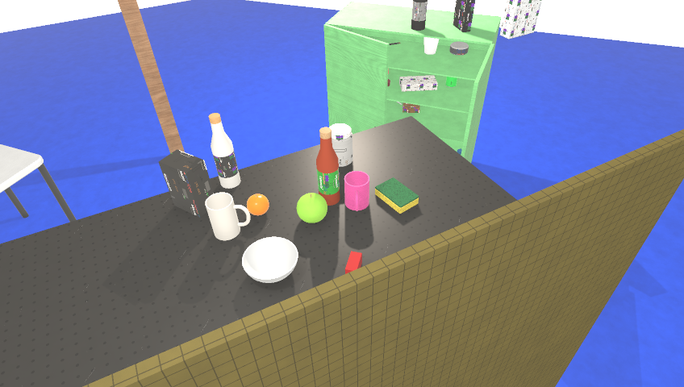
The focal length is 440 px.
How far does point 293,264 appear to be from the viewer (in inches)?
41.68

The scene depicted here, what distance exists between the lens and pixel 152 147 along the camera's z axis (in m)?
2.697

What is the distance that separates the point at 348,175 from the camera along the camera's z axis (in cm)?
121.5

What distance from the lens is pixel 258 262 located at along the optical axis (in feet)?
3.546

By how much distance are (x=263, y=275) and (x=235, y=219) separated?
0.174 metres

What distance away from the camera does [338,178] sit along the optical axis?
1204 mm

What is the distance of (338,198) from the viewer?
1.246m

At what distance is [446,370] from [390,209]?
49.3cm

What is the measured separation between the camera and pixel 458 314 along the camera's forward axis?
0.707 m

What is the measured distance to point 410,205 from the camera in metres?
1.220

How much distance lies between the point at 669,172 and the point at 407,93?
4.746 ft

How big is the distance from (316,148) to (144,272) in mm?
647

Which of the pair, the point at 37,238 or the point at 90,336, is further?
the point at 37,238

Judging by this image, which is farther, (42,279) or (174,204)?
(174,204)

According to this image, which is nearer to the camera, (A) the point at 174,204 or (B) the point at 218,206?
(B) the point at 218,206

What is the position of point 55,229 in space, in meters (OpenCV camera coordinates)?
(-0.782, 0.098, 1.200)

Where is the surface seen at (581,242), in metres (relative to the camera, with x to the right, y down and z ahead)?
(0.421, 0.086, 0.774)
